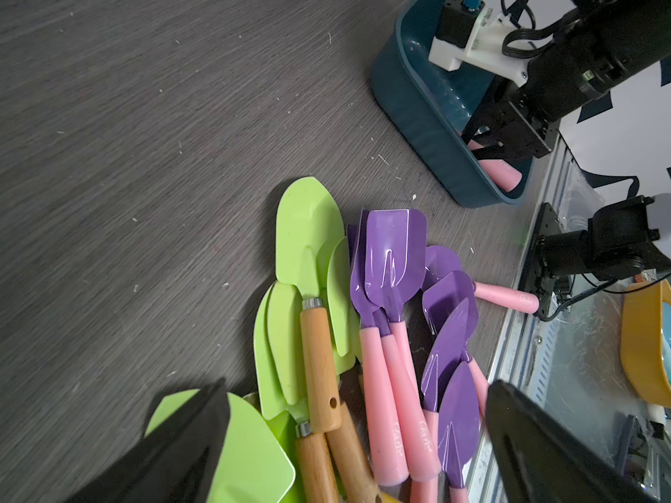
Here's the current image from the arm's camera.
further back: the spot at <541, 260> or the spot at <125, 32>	the spot at <541, 260>
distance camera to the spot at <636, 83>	473 mm
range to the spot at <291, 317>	223 mm
